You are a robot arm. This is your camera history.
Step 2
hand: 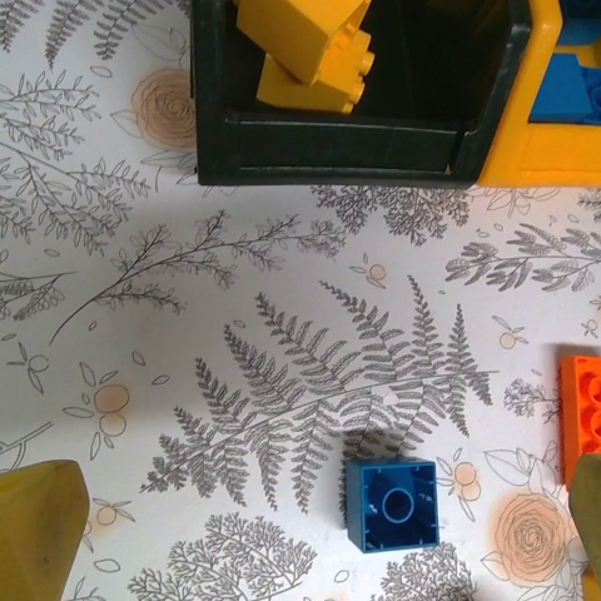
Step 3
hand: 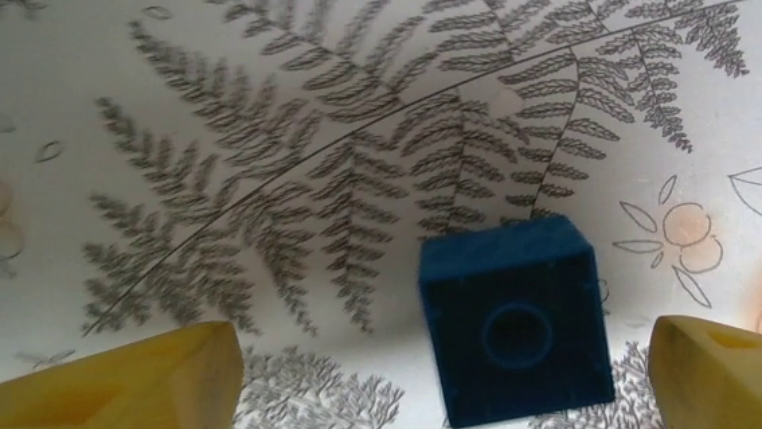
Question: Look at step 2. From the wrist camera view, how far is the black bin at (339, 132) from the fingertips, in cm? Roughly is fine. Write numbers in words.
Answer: fourteen centimetres

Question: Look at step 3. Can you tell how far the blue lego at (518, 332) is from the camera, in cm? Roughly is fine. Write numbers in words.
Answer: ten centimetres

